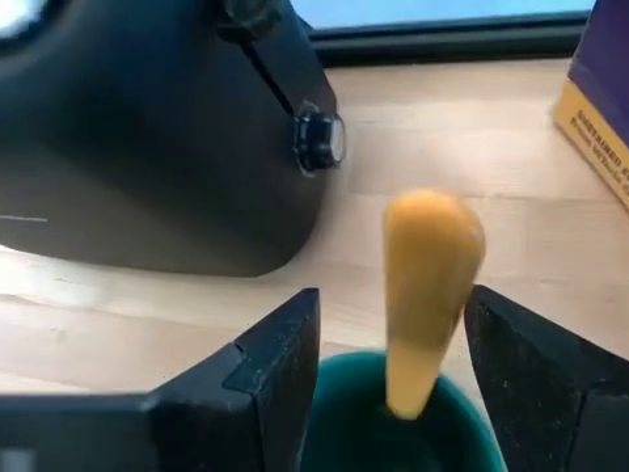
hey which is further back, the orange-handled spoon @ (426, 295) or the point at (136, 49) point at (136, 49)
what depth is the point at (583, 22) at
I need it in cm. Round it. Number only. 25
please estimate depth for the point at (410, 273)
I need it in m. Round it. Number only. 0.09
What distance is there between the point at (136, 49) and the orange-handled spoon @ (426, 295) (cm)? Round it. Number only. 11
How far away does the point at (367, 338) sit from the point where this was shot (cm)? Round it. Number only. 24
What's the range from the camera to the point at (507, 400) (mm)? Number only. 81
